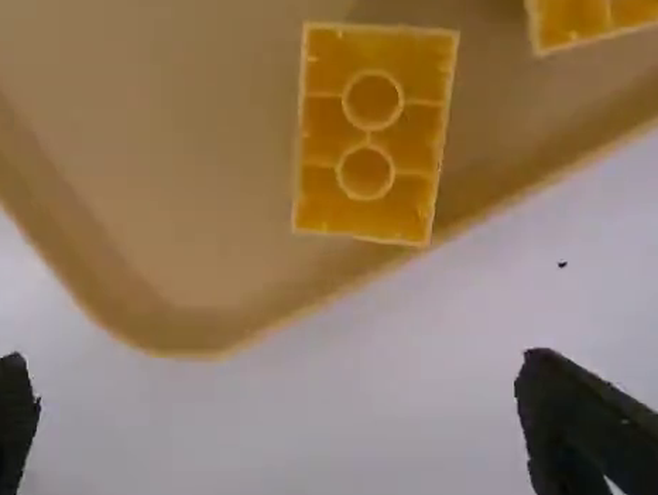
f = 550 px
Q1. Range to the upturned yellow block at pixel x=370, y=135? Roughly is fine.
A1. Approximately 13cm.

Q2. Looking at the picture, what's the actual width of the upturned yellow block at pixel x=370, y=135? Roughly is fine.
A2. Just about 3cm.

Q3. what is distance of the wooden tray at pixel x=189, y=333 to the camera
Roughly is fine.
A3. The camera is 17cm from the wooden tray at pixel x=189, y=333.

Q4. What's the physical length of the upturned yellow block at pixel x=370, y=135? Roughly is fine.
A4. Looks like 5cm.

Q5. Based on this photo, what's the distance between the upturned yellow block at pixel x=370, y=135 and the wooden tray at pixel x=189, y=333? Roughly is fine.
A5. 9cm or so.

